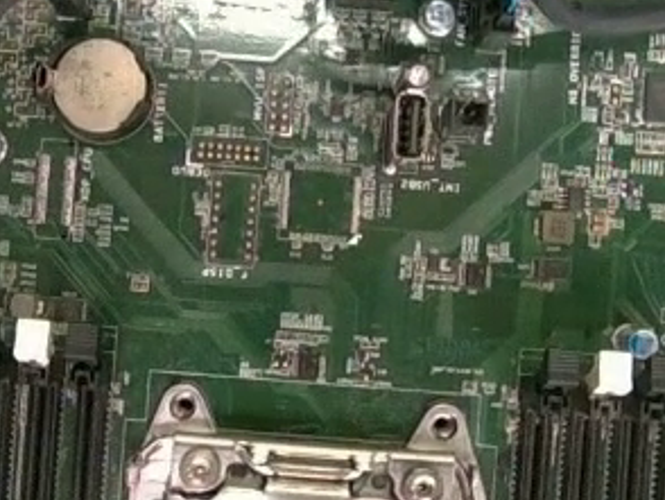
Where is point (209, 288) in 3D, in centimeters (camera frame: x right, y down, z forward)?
(-2.7, 0.8, 19.1)

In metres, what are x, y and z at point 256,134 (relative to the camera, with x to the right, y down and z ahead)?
(-0.017, -0.025, 0.195)

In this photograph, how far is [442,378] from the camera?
0.194m

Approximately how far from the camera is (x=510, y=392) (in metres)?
0.194

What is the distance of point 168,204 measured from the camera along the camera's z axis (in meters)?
0.192

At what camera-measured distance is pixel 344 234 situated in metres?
0.194

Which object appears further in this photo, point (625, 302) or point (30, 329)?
point (625, 302)

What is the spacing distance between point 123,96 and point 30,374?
61 millimetres

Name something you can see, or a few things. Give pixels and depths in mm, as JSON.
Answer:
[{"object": "cpu cover", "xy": [297, 476], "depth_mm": 184}]

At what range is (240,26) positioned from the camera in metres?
0.196

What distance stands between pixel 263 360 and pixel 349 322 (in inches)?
0.79

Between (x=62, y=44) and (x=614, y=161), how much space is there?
4.74 inches

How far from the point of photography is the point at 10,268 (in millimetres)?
188

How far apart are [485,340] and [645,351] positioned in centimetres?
3.3

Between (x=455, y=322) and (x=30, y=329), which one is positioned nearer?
(x=30, y=329)

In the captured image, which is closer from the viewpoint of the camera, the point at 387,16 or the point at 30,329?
the point at 30,329

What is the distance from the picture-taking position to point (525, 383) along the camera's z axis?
19.4 centimetres

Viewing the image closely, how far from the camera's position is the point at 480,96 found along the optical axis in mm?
199
